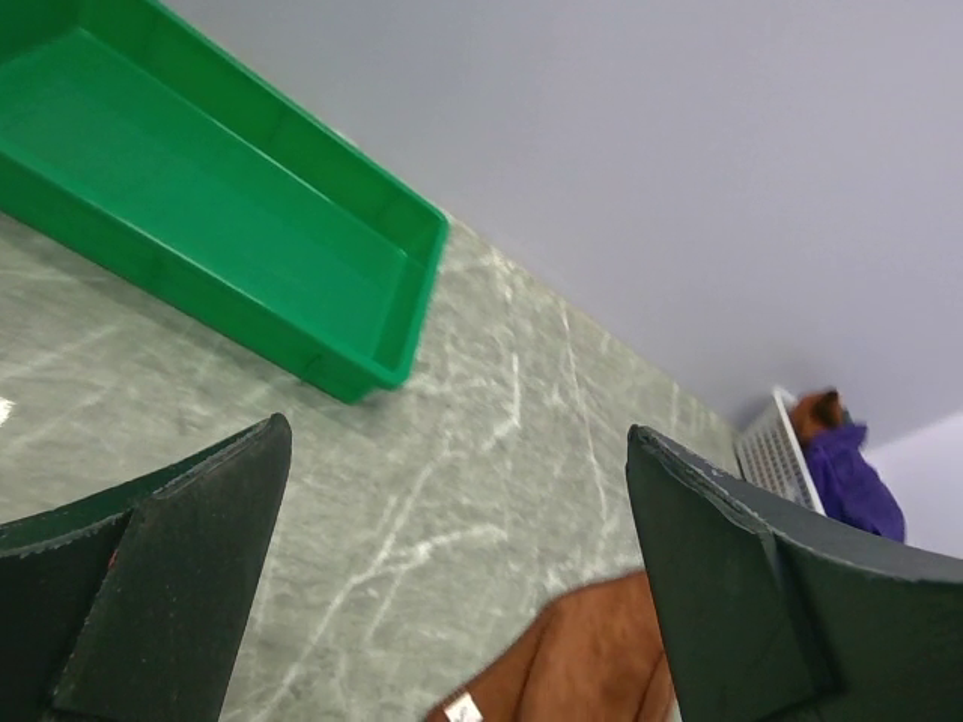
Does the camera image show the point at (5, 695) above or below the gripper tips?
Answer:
below
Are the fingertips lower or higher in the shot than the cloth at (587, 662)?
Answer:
higher
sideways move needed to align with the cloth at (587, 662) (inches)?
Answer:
right: 3.8
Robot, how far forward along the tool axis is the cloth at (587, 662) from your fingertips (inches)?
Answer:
1.5
